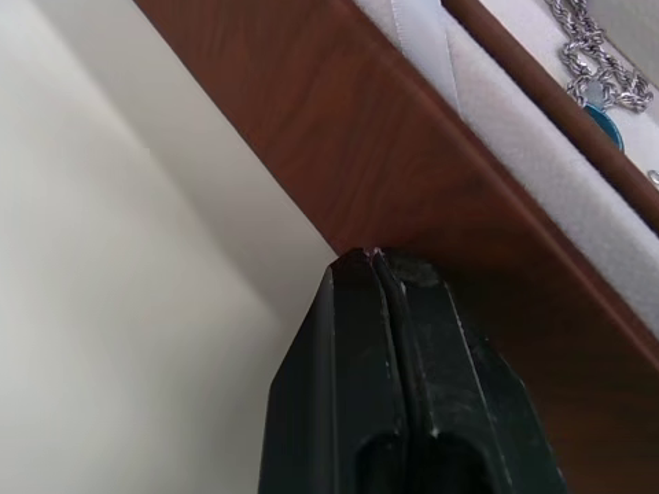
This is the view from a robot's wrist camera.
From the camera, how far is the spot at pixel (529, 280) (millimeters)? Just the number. 74
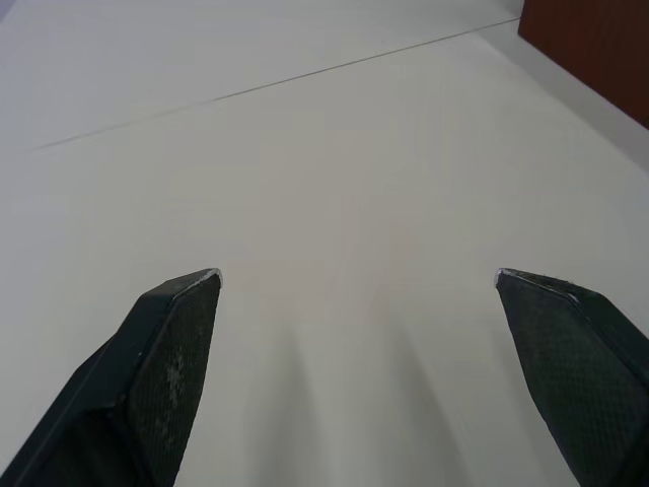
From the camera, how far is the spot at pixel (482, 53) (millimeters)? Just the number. 268
